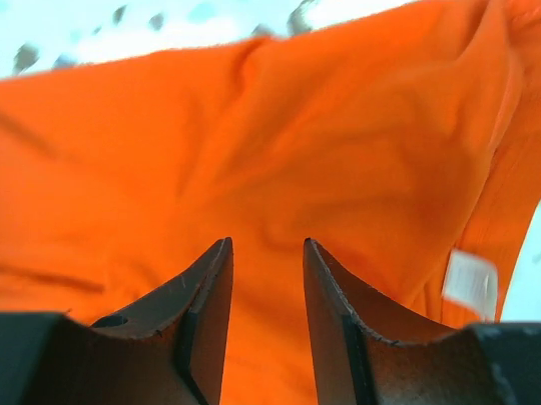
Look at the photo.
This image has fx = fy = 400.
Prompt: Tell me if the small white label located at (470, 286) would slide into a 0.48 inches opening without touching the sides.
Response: No.

